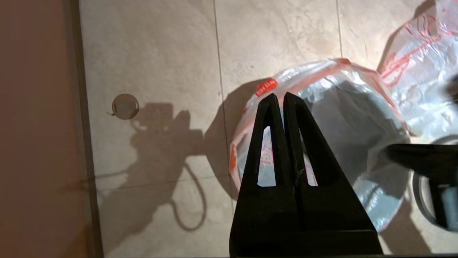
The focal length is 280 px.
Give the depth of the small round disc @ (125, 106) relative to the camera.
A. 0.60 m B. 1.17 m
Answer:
A
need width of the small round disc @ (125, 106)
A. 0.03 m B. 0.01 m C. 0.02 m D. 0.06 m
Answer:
D
